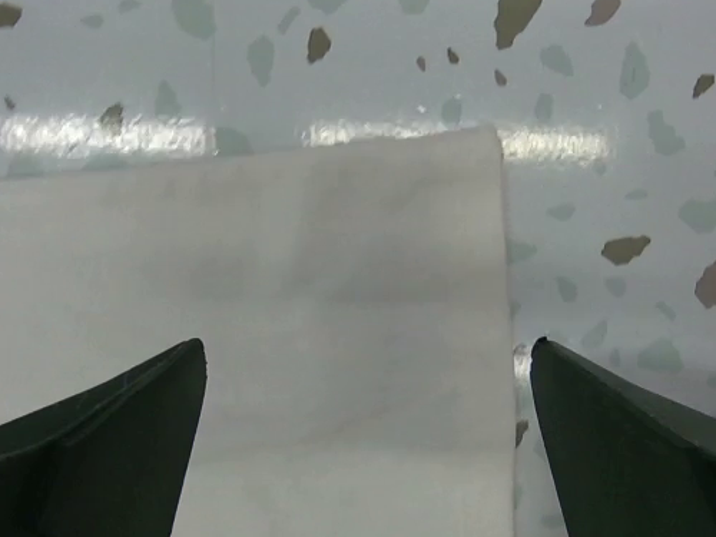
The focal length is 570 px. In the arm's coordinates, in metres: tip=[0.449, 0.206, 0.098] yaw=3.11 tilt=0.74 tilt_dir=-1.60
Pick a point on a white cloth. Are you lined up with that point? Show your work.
White cloth: at (337, 279)
Spot straight below the gripper: (368, 306)
Gap right in the image ≈ -0.012 m
Gap up in the image ≈ 0.011 m
Image right, in the arm's axes = (cos(yaw), sin(yaw)) = (cos(3.11), sin(3.11)) = (-1.000, 0.032)
Image up, in the arm's axes = (-sin(yaw), cos(yaw)) = (-0.032, -1.000)
Move = gap right × image right + gap up × image up = -0.012 × (-1.000, 0.032) + 0.011 × (-0.032, -1.000) = (0.012, -0.011) m
Target = tip + move = (0.449, 0.206) + (0.012, -0.011) = (0.461, 0.195) m
Length of the move = √(0.012² + (-0.011)²) = 0.016 m
Lined up (within 0.02 m)? 0.016 < 0.02, so yes
